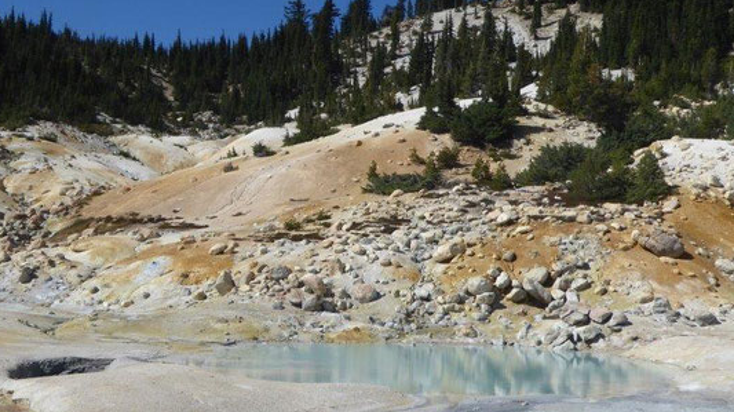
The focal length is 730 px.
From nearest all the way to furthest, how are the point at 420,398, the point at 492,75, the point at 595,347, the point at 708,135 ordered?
the point at 420,398, the point at 595,347, the point at 708,135, the point at 492,75

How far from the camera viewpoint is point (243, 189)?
43294 mm

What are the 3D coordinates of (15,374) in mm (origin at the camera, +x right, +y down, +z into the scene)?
(-7052, 3376, 14602)

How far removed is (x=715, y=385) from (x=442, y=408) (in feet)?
20.7

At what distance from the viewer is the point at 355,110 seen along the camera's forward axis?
6565cm

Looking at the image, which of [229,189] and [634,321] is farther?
[229,189]

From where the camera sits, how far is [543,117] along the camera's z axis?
4991cm

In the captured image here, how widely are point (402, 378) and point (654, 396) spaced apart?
549 cm

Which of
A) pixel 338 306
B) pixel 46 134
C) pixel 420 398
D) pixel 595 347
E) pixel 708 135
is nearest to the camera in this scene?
pixel 420 398

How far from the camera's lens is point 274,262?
2829cm

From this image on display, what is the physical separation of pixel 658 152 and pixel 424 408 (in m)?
26.2

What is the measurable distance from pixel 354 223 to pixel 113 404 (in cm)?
2092

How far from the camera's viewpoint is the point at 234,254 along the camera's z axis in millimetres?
29839

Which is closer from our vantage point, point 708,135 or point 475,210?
point 475,210

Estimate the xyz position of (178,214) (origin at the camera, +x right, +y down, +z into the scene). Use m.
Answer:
(-10.58, 0.47, 40.92)

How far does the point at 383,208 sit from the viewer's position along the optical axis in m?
34.9

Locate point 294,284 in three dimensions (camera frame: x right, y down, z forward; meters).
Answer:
(-2.64, 2.85, 26.31)

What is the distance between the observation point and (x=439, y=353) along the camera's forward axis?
68.2 feet

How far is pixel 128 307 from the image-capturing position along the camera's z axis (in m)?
26.3

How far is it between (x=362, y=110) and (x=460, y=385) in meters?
50.4

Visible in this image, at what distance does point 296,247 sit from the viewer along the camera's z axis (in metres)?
29.9

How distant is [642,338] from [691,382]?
502cm
